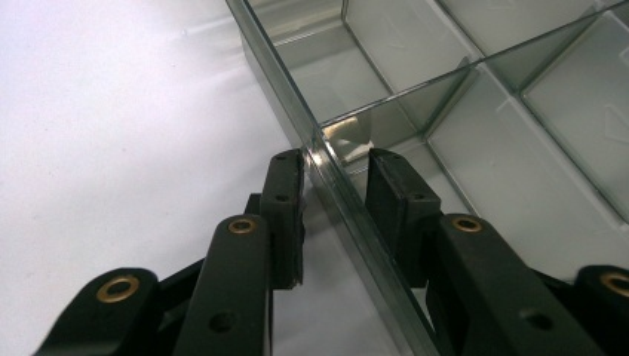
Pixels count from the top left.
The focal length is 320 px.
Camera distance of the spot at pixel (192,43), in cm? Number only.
13.6
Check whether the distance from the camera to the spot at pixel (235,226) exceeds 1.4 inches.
Yes.
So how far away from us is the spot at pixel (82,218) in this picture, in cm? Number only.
10.6
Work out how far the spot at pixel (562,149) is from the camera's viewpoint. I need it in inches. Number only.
4.9
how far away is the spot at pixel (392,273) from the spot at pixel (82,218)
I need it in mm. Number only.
102
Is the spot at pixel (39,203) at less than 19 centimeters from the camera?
Yes.
